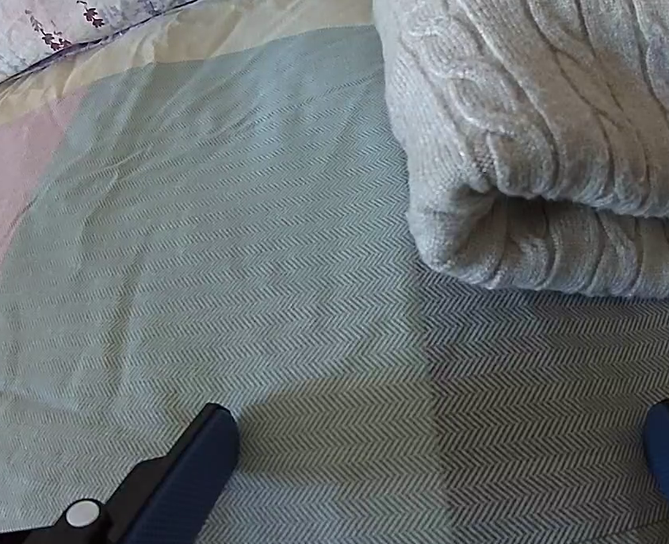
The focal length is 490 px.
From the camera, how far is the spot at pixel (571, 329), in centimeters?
10.5 centimetres.

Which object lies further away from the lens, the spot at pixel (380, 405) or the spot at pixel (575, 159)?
The spot at pixel (380, 405).

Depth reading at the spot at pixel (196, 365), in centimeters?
11.6 centimetres.

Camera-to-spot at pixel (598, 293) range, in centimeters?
10.7 centimetres.

